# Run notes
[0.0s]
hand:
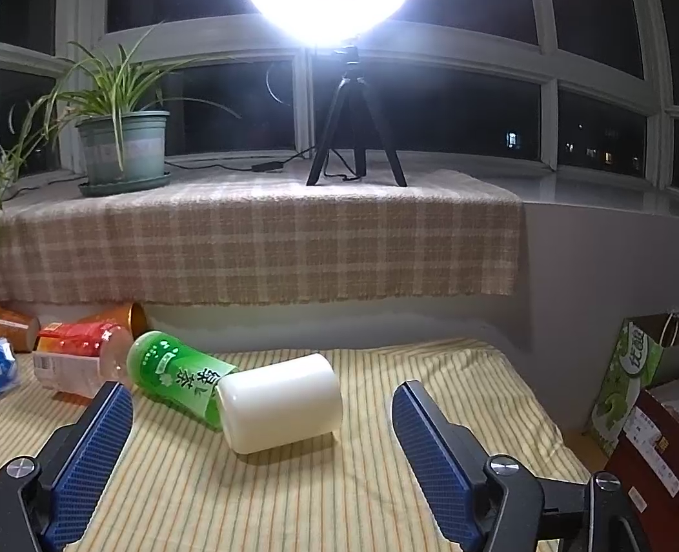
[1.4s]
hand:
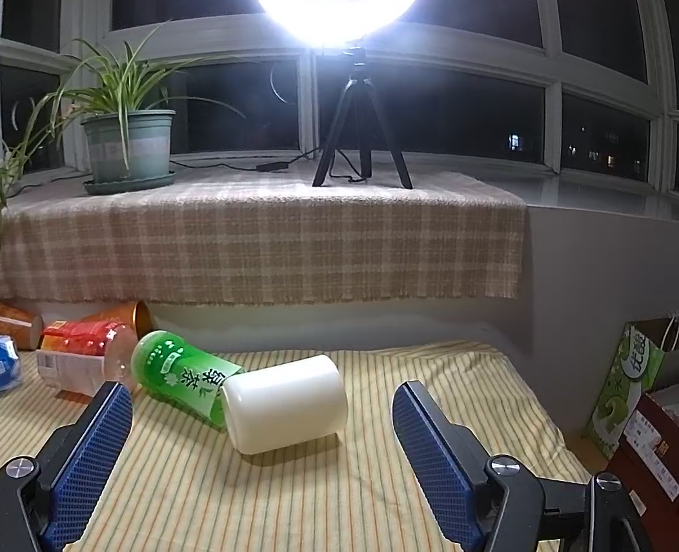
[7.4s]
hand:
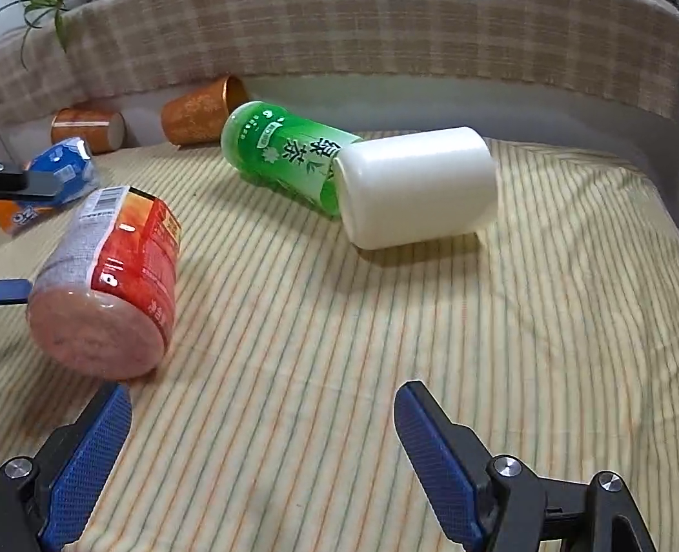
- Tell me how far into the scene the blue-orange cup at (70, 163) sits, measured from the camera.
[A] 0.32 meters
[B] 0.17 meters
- A
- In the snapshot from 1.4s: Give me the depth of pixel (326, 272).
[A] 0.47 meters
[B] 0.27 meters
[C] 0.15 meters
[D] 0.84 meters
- A
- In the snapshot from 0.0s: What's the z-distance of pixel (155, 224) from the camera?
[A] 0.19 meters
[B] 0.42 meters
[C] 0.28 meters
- B
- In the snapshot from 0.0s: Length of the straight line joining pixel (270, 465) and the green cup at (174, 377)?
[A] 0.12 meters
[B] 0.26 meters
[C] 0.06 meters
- A
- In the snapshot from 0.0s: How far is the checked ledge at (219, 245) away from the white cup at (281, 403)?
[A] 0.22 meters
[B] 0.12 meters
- A
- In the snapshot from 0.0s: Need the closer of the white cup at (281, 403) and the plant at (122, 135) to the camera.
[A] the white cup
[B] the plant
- A
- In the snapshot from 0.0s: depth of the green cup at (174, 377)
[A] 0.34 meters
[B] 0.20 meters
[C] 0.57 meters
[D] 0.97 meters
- A
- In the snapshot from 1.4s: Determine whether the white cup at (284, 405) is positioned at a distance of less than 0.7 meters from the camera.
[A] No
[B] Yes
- B
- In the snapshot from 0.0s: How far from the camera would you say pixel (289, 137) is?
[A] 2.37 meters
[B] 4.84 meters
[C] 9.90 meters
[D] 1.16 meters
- D
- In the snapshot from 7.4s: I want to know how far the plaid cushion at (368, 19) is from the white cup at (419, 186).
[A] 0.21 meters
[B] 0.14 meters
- A
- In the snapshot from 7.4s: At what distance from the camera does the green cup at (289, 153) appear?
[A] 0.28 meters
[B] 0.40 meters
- A
